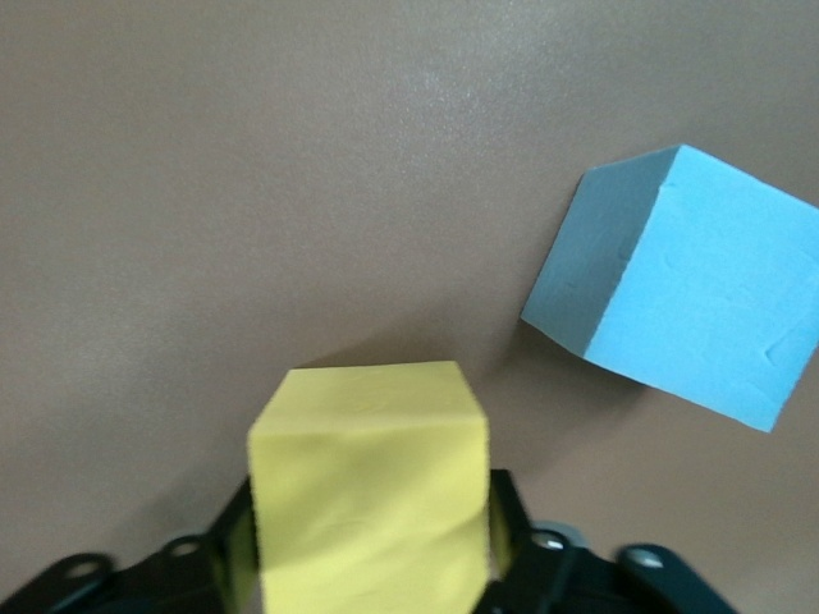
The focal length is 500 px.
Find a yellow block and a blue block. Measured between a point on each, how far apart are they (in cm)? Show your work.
Yellow block: pixel (371, 494), depth ~ 12.7 cm
Blue block: pixel (691, 333), depth ~ 12.9 cm
Offset across the image ~ 9.3 cm
Depth offset = 12.9 - 12.7 = 0.2 cm
Distance = sqrt(offset across the image**2 + depth offset**2) = sqrt(9.3**2 + 0.2**2) = 9.3 cm
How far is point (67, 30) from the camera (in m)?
0.162
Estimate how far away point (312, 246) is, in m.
0.177
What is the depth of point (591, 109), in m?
0.176
